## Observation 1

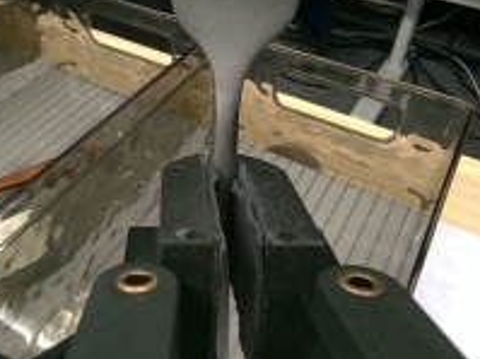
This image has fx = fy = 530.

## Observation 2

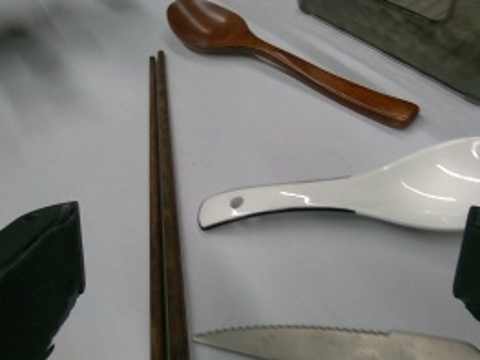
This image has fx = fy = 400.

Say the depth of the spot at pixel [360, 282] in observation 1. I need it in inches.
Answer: 2.9 inches
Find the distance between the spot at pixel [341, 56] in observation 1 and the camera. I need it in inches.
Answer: 65.5 inches
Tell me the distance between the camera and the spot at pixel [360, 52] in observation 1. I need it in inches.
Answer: 66.9 inches
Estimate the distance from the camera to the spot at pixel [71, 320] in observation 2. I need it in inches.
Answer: 6.3 inches
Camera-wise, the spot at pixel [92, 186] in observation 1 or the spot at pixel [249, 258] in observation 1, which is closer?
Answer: The spot at pixel [249, 258] in observation 1
